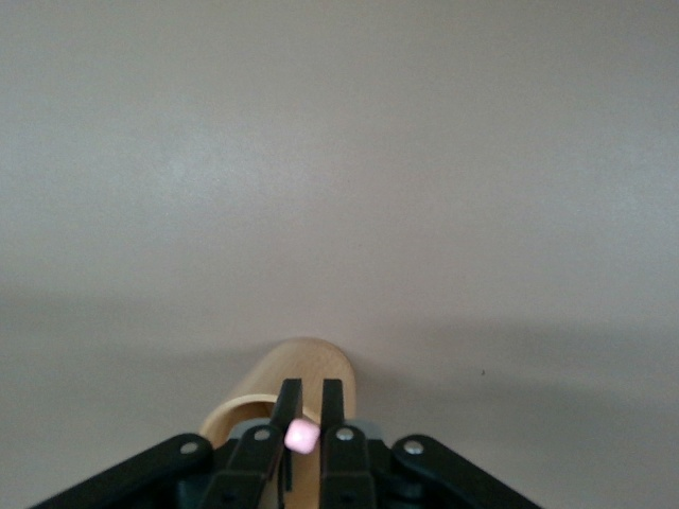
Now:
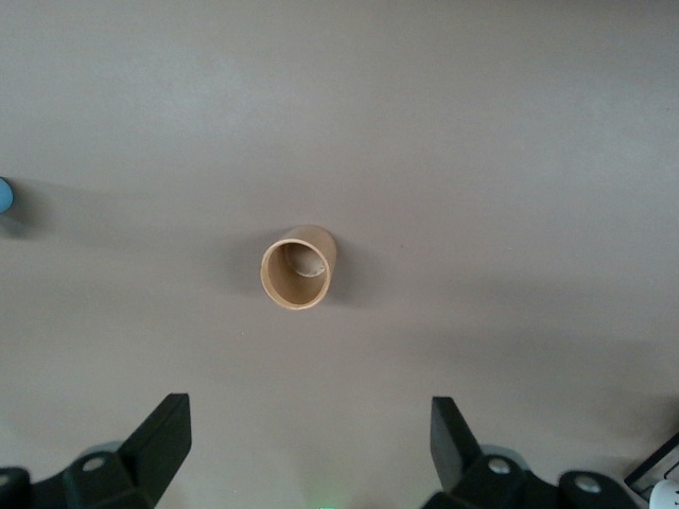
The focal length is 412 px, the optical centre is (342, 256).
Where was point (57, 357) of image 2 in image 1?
out of view
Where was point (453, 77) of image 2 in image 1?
[558, 71]
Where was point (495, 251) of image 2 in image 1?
[663, 375]
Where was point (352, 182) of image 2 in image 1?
[389, 260]
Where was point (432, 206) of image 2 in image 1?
[536, 296]
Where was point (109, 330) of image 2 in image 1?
out of view
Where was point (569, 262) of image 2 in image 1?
out of view
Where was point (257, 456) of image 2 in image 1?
out of view
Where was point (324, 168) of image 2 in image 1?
[337, 236]
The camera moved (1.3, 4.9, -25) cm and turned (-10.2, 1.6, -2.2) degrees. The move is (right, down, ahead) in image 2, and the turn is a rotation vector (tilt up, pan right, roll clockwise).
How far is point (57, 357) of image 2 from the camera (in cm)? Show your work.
Match in image 1: out of view, so can't triangulate
Depth ≈ 64.1 cm
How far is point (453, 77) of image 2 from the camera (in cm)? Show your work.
Match in image 1: (558, 71)
Lens distortion: small
Corrected for the turn = (558, 71) rotated by (10.2, -1.6, 2.2) degrees = (574, -13)
Disparity in x = 574 - 453 = 121 px
Pixels from centre = 574 - 342 = 232 px
Depth = (focal length × move right - pixels from centre × move ahead) / disparity = (412 × 1.3 - 232 × (-25)) / 121 = (535.6 - (-5800)) / 121 = 6335.6 / 121 = 52.4 cm
